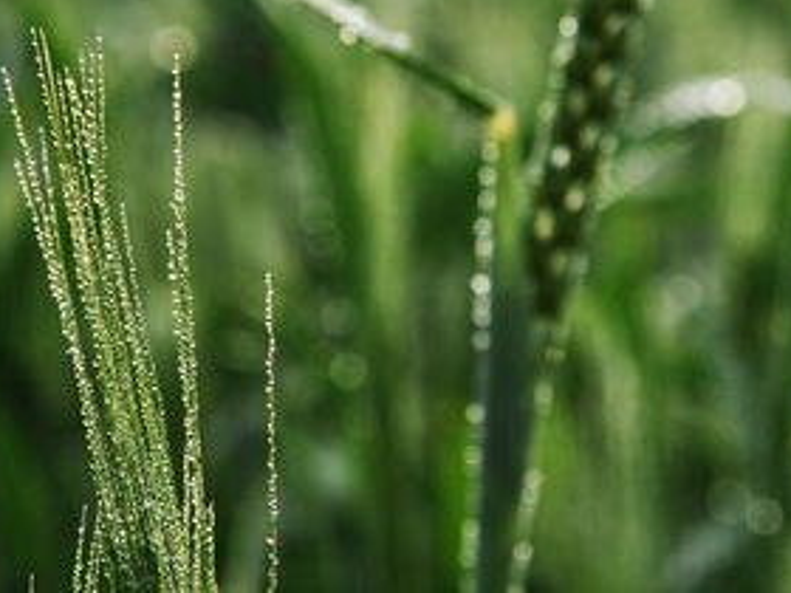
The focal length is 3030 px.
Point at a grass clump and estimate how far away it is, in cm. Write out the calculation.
Position in the image: (120, 345)
Edges: (35, 35), (176, 588)
Size in pixels = √((176 − 35)² + (588 − 35)²) = 571 px
Real size ≈ 7.8 cm
Depth = focal length × real size ÷ size in pixels = 3030 × 7.8 ÷ 571 = 41.4 cm
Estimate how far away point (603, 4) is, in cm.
52.2
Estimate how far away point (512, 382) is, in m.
0.537
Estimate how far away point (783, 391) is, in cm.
68.7
